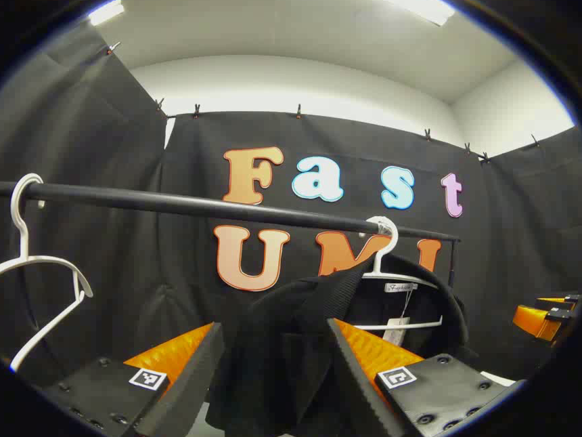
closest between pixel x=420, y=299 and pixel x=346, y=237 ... Pixel x=420, y=299
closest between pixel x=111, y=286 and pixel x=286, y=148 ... Pixel x=111, y=286
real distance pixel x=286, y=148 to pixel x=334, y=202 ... 38.8 centimetres
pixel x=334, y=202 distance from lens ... 96.1 centimetres
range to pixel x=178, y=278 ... 81.8 centimetres
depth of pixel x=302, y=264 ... 85.1 centimetres
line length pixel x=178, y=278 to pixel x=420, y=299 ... 89.5 centimetres
